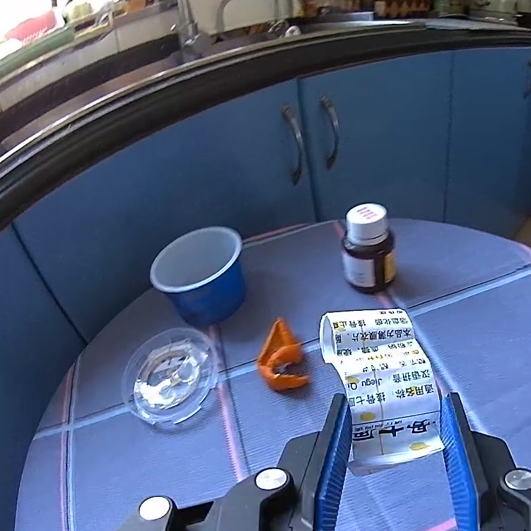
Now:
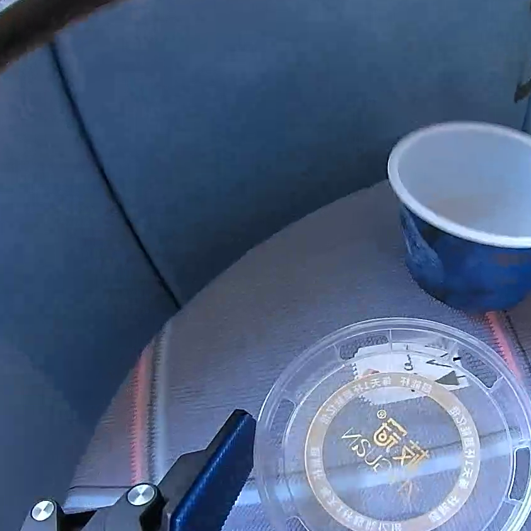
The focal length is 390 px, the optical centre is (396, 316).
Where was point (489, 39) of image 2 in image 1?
[249, 154]
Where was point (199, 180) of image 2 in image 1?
[91, 282]
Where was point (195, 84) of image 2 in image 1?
[79, 236]
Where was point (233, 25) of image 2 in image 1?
[89, 204]
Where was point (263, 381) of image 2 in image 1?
[115, 370]
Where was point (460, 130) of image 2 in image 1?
[193, 235]
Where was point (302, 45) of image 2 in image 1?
[125, 204]
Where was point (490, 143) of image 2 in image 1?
[208, 238]
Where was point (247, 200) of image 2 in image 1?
[118, 289]
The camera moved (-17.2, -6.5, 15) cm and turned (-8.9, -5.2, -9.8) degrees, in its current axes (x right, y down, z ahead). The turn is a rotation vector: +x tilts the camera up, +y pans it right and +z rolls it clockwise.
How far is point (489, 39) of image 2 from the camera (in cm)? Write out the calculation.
Same point in image 1: (249, 154)
Lens distortion: too large to triangulate
Depth by eye ≈ 24.2 cm
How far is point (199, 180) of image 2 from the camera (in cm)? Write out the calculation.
Same point in image 1: (91, 282)
Lens distortion: too large to triangulate
Depth by eye ≈ 18.2 cm
